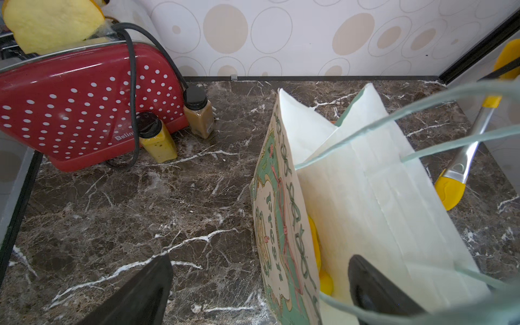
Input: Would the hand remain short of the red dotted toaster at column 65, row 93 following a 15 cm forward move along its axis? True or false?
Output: True.
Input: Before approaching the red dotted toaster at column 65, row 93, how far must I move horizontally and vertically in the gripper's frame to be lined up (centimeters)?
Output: 26 to the left and 6 up
